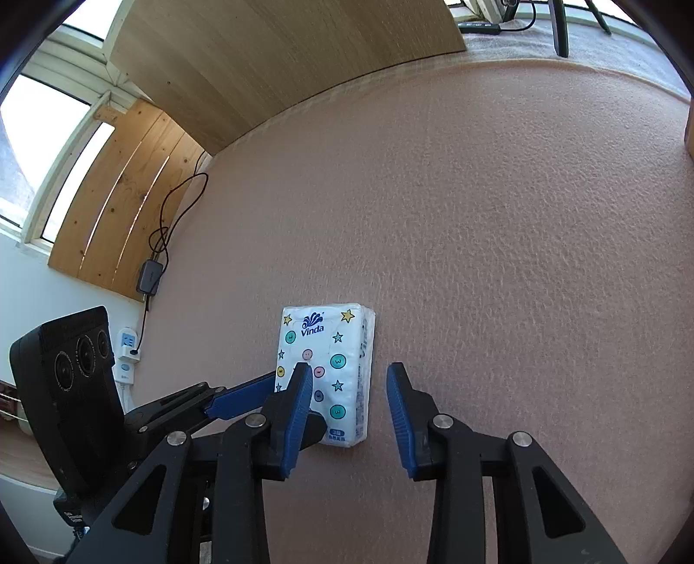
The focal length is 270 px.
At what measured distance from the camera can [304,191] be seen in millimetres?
232

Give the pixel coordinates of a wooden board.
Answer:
(260, 57)

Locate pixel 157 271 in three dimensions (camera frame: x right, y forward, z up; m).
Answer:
(-0.380, 0.432, 0.060)

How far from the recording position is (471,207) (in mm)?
138

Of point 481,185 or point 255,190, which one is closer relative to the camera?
point 481,185

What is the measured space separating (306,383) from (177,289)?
35.8 centimetres

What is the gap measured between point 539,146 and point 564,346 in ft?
0.41

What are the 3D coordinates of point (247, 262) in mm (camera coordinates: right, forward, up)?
(-100, 250, 38)

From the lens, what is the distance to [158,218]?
48.3 centimetres

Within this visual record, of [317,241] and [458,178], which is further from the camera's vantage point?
[317,241]

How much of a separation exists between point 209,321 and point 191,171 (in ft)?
1.62

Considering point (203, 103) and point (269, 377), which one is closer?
point (269, 377)

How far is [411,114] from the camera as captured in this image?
0.612 ft

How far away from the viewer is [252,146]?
36.0 cm

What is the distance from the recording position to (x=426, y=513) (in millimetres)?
104

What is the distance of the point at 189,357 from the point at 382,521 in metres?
0.27

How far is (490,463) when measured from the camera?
0.204ft

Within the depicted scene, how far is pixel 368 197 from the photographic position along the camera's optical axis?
185 mm

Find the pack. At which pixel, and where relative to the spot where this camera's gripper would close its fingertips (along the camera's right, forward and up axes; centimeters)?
(336, 373), offset (-0.7, 0.0, 0.1)
